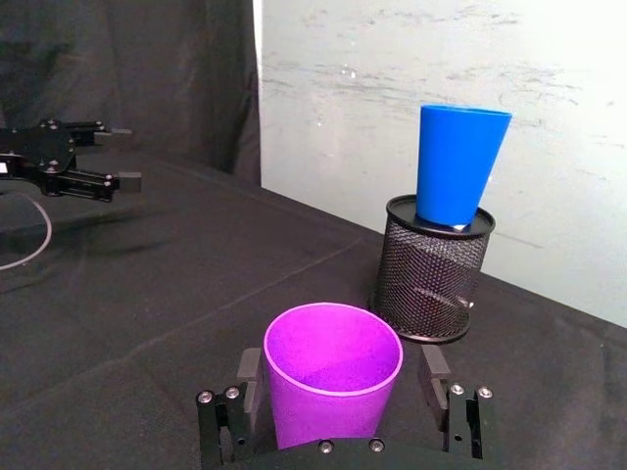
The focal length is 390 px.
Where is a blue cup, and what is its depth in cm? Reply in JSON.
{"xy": [460, 137], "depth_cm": 25.6}
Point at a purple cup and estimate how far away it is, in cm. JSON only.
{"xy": [334, 356], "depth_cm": 21.1}
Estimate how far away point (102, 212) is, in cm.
51.1
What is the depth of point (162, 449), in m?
0.209
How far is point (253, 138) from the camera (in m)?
1.043
